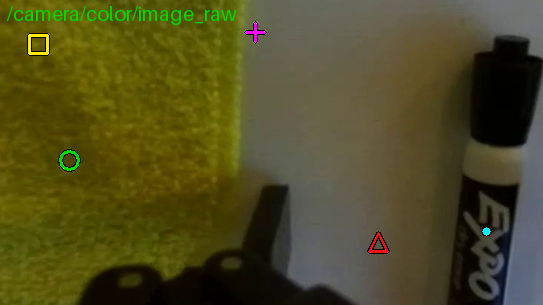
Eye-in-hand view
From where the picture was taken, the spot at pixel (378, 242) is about 17.1 cm away.
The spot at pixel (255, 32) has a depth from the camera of 14.3 cm.
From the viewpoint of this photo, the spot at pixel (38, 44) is 13.6 cm away.
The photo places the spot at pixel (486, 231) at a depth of 15.5 cm.
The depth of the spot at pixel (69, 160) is 14.7 cm.
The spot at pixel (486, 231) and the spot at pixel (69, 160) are 11.5 cm apart.
